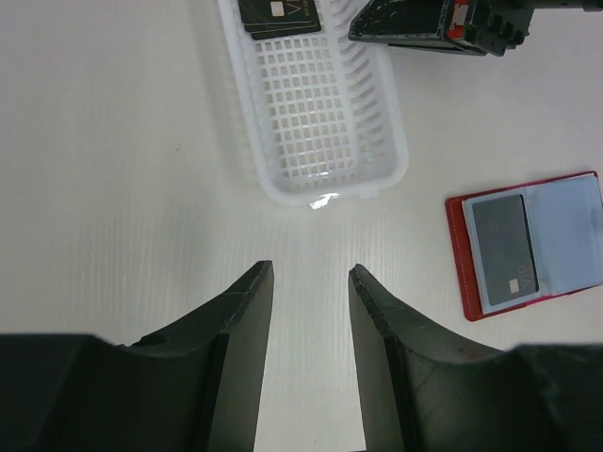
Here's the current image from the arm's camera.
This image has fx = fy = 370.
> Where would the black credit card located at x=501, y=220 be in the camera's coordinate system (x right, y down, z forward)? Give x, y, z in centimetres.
(16.3, -0.5, 30.6)
